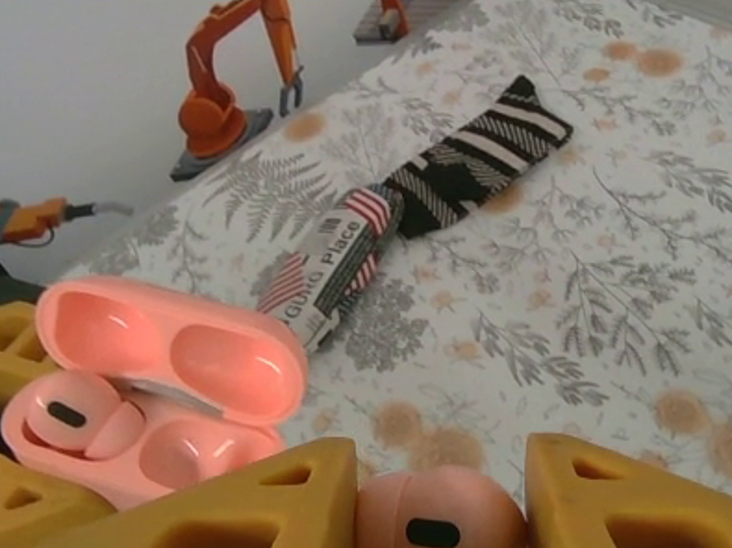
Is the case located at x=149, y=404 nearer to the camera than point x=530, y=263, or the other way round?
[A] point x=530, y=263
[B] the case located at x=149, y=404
B

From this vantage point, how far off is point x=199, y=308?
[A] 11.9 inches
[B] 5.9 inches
B

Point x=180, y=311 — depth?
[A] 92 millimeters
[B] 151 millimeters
B

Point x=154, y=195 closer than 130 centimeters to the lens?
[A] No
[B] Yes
B

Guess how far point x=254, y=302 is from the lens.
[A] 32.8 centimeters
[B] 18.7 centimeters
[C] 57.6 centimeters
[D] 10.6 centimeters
C

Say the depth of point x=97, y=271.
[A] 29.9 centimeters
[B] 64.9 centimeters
B

